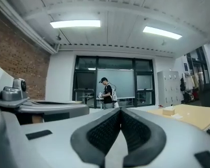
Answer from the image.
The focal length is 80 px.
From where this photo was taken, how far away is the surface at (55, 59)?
Around 3.11 m.
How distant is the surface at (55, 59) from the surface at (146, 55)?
Roughly 3.94 m in a straight line.
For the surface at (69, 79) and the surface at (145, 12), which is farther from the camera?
The surface at (69, 79).
